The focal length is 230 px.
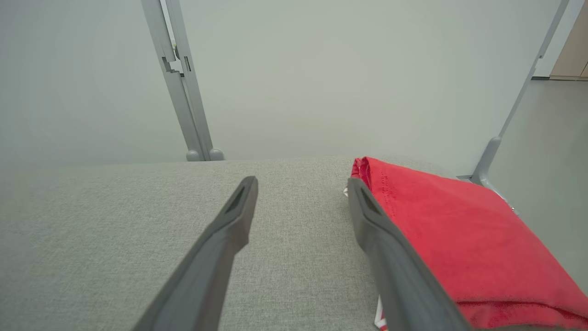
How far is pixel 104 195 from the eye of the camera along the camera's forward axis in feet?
1.039

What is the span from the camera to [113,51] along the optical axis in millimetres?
535

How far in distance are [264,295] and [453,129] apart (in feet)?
2.600

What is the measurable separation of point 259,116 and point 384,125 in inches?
15.01

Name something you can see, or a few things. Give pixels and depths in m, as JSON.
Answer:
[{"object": "metal frame leg", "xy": [486, 160], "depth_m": 0.797}, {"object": "garment", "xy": [455, 235], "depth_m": 0.191}]

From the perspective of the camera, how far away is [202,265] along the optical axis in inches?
2.53

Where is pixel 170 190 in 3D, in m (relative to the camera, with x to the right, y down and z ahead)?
(-0.178, 0.036, 0.323)

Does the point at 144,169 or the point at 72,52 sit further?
the point at 72,52

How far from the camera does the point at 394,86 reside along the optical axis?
638 mm

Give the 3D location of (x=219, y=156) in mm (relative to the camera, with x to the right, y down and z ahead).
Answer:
(-235, -28, 718)

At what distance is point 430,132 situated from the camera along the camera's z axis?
72.9 centimetres

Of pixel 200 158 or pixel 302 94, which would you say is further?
pixel 200 158

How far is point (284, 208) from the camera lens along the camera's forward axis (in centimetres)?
29.1

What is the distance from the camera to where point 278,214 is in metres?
0.281

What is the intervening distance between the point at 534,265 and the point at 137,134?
827 mm

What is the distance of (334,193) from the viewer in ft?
1.045

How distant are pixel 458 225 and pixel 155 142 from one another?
2.440 feet

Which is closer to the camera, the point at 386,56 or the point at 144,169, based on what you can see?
the point at 144,169
